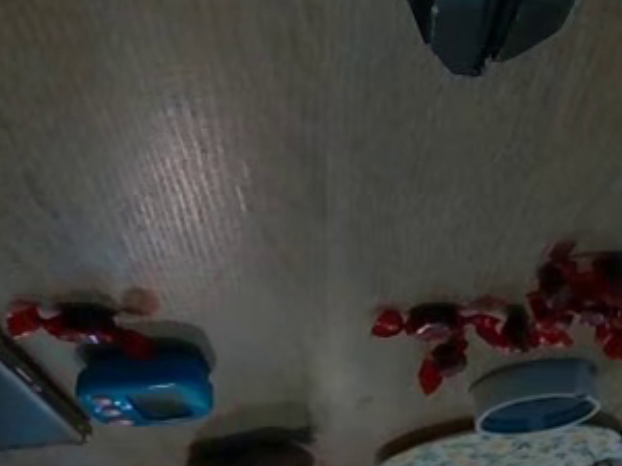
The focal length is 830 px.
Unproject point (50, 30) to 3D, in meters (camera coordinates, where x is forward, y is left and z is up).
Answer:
(0.213, 0.065, 0.051)

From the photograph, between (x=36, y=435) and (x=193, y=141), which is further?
(x=36, y=435)

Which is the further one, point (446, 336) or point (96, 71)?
point (446, 336)

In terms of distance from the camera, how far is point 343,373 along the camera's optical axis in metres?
0.47

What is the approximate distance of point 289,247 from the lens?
327mm

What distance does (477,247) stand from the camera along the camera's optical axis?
0.34 m

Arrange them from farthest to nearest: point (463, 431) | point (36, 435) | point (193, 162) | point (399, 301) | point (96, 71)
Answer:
point (463, 431), point (36, 435), point (399, 301), point (193, 162), point (96, 71)

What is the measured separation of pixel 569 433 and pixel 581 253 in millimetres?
302

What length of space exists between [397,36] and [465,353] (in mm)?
251

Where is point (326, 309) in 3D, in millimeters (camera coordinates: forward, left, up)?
(384, -8, -34)

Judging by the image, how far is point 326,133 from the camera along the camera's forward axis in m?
0.26

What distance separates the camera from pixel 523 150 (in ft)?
0.90

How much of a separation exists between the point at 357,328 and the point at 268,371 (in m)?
0.07

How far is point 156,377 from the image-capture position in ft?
1.32

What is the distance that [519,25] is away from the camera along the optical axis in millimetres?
85

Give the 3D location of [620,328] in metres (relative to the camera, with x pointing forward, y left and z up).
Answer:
(0.417, -0.160, -0.049)

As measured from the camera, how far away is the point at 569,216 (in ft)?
1.04

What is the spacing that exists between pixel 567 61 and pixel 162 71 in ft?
0.37

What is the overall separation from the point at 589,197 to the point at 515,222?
1.21 inches

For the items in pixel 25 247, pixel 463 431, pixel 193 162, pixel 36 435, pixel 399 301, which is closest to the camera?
pixel 193 162

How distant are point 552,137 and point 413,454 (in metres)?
0.40

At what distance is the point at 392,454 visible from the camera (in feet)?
2.02
